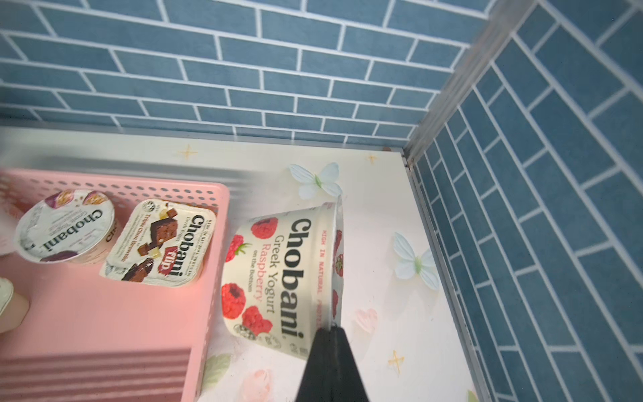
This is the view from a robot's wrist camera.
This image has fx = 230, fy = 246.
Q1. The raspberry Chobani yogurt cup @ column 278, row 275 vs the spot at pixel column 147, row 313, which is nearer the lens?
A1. The raspberry Chobani yogurt cup @ column 278, row 275

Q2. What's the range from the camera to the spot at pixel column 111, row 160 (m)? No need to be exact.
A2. About 0.41 m

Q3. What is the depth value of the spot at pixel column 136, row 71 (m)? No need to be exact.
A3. About 0.38 m

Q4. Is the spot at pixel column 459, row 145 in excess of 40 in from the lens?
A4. No

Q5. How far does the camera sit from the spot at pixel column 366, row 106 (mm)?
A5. About 441 mm

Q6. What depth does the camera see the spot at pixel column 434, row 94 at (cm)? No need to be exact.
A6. About 43 cm

